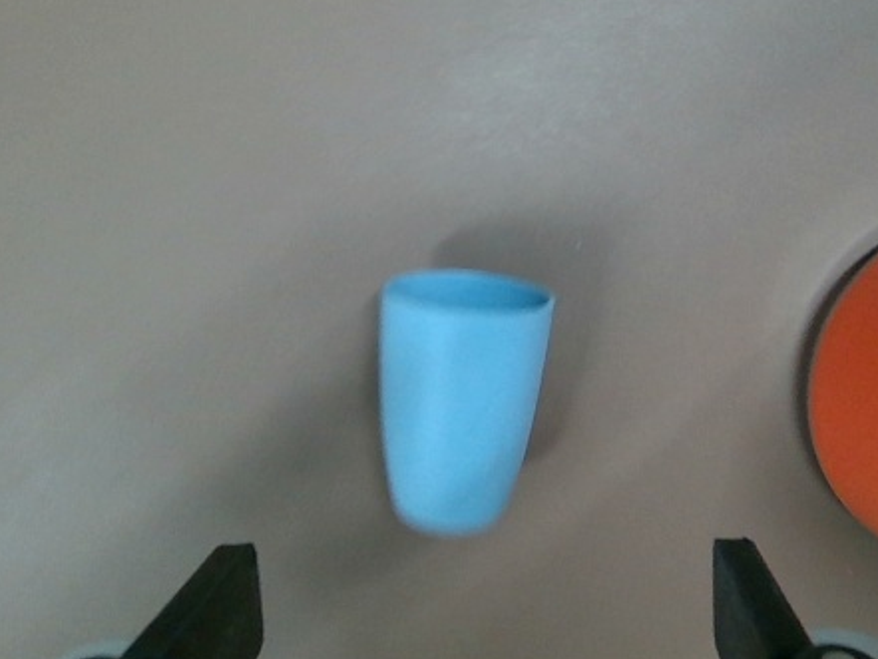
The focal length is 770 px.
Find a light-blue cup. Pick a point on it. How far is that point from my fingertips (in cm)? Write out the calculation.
Where the fingertips would meet: pixel (487, 552), depth: about 16.4 cm
Light-blue cup: pixel (464, 333), depth: about 32.4 cm
Ahead = object depth - fingertip depth = 32.4 - 16.4 = 16.0 cm
Right of the fingertips: about -2.0 cm
Down from the fingertips: about -3.4 cm
Distance = sqrt(ahead^2 + right^2 + down^2) = sqrt(16.0^2 + (-2.0)^2 + (-3.4)^2) = 16.5 cm
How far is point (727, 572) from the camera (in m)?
0.139
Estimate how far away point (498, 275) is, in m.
0.385
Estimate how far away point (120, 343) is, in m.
0.374
